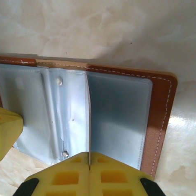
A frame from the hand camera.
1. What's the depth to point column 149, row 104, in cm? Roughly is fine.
The depth of point column 149, row 104 is 11 centimeters.
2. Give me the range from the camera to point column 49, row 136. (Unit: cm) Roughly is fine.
Point column 49, row 136 lies at roughly 14 centimeters from the camera.
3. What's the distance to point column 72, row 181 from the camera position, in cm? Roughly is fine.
The camera sees point column 72, row 181 at a depth of 7 centimeters.
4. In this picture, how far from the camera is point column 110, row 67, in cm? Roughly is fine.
From where the picture was taken, point column 110, row 67 is about 11 centimeters away.
